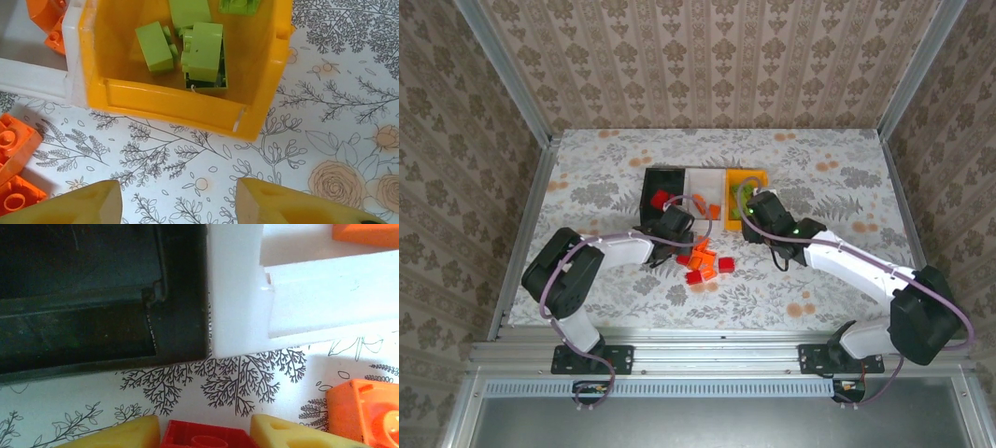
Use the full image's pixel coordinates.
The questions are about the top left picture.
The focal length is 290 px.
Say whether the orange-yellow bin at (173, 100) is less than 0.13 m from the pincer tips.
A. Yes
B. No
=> A. Yes
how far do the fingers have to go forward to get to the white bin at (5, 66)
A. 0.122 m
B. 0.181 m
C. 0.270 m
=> A. 0.122 m
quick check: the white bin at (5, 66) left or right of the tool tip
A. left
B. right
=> A. left
